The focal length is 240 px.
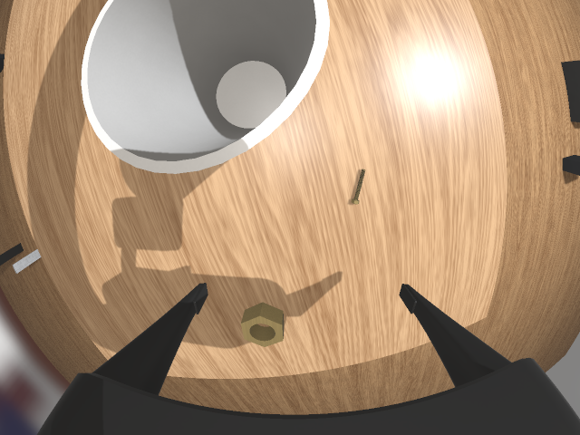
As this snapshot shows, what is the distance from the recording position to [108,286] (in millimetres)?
187

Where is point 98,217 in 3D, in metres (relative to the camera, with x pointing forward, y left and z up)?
(0.162, 0.169, 0.000)

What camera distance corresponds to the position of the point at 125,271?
0.179 m

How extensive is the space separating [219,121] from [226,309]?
146mm

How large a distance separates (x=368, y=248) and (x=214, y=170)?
0.119 meters

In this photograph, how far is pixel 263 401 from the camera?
4.849 feet

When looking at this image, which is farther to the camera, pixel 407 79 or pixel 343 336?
pixel 343 336

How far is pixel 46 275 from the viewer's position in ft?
3.942

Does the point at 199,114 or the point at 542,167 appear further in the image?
the point at 542,167

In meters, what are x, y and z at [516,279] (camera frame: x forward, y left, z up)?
(1.073, -1.559, -0.428)

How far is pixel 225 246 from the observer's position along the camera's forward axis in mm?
166

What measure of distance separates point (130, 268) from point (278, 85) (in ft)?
0.627

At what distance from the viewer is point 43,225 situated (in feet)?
0.554

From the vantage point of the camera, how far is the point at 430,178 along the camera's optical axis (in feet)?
0.475

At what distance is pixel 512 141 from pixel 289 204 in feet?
4.510

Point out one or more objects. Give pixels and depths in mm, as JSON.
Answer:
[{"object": "bolt", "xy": [358, 188], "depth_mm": 146}, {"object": "cup", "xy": [198, 76], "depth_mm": 102}, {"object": "nut", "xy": [263, 332], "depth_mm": 184}]

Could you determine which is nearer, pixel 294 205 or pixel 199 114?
pixel 199 114

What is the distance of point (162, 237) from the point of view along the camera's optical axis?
16.6cm
